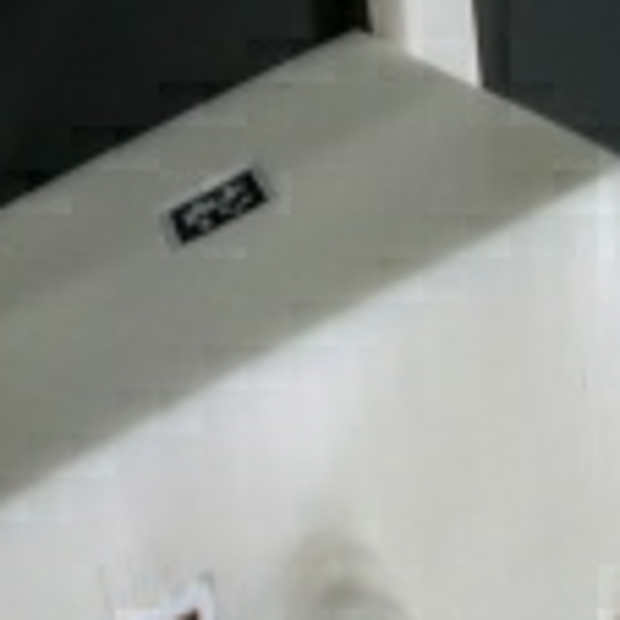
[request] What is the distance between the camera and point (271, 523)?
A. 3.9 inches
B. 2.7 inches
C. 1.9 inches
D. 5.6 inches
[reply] D.
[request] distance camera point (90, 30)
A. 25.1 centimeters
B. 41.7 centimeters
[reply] A.
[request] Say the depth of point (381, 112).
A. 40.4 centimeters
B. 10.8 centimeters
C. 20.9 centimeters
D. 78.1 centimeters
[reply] C.
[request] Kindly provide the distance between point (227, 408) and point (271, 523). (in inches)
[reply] 0.5 inches
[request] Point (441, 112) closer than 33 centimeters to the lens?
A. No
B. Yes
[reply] B.
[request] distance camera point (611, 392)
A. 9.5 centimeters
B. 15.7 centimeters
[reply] B.
